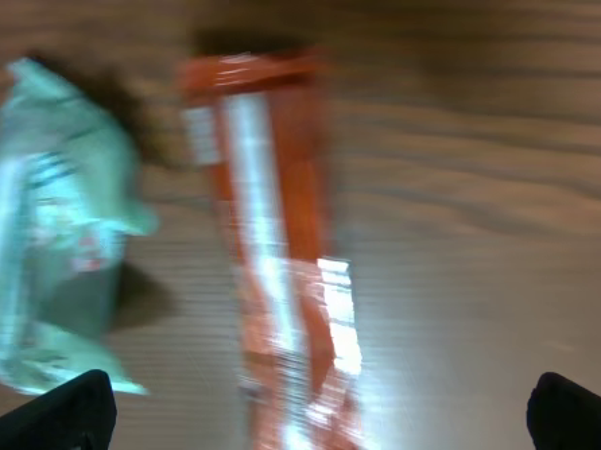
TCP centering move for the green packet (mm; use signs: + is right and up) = -80, +22
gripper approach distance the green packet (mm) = 55
